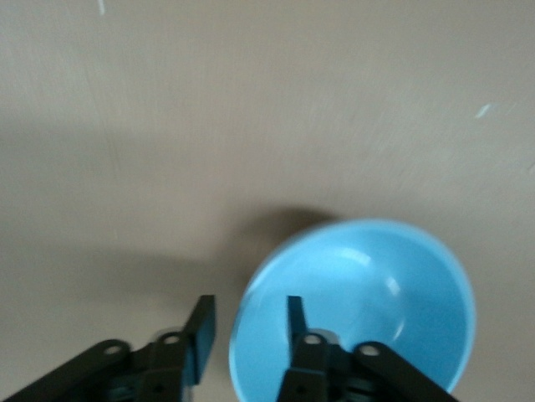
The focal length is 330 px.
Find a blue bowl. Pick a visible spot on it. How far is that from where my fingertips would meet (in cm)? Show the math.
Where the fingertips would meet: pixel (249, 327), depth ~ 16.4 cm
Blue bowl: pixel (372, 280), depth ~ 19.9 cm
Forward = object depth - fingertip depth = 19.9 - 16.4 = 3.5 cm
Right of the fingertips ~ 7.3 cm
Down from the fingertips ~ -1.6 cm
Distance = sqrt(forward**2 + right**2 + down**2) = sqrt(3.5**2 + 7.3**2 + (-1.6)**2) = 8.3 cm
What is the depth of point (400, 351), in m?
0.197
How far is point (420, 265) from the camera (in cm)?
18.2
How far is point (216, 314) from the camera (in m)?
0.203
